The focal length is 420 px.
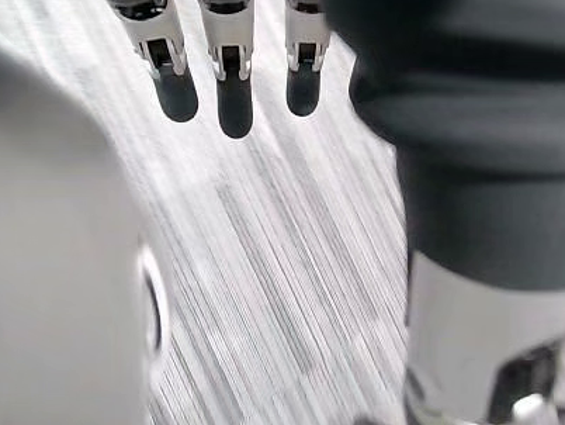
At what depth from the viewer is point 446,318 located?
0.073m

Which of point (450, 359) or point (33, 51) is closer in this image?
point (450, 359)

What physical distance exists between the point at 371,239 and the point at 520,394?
63.3 centimetres

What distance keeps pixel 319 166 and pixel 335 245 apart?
0.417 ft

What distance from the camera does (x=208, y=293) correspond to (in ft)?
1.874

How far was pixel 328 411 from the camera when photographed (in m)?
0.628

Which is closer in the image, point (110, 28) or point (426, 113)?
point (426, 113)

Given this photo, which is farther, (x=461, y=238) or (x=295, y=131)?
(x=295, y=131)

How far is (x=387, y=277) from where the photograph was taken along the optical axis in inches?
27.89

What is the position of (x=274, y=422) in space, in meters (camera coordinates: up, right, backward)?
(-0.284, -0.012, -0.588)

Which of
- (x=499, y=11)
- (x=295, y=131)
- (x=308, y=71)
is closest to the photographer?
(x=499, y=11)

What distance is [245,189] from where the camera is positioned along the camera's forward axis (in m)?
0.615

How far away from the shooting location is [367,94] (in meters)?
0.058

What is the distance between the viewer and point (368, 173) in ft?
2.366

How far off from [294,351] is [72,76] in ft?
1.576

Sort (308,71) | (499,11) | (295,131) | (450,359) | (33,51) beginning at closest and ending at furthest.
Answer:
1. (499,11)
2. (450,359)
3. (308,71)
4. (33,51)
5. (295,131)

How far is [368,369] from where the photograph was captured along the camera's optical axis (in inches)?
26.33

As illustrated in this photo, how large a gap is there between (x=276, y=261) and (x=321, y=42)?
491 mm

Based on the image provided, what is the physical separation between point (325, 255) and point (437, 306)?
59.2 centimetres

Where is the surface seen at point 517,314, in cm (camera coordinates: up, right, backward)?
(-1.5, 3.4, -6.6)

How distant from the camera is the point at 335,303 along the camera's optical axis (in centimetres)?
65.8

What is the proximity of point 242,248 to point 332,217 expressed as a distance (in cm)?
16.2

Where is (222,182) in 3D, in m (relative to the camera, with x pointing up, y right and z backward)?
(0.044, -0.087, -0.600)
